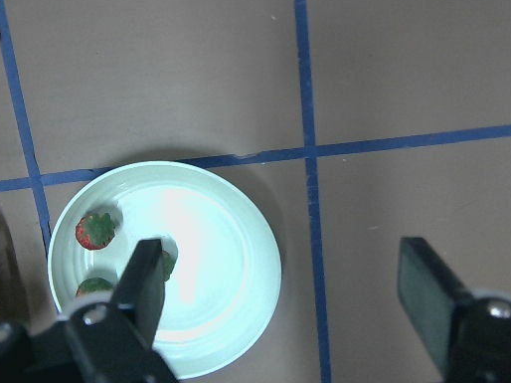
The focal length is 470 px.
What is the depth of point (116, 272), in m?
0.409
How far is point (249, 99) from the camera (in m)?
0.380
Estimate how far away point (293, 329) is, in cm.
42.4
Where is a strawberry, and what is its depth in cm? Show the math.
Position in the image: (94, 229)
Edges: (75, 233), (114, 230)
Size in pixels = sqrt((114 - 75)^2 + (233 - 230)^2) = 39 px
Real size: about 3.0 cm
Distance = focal length * real size / size in pixels = 470 * 3.0 / 39 = 36.2 cm
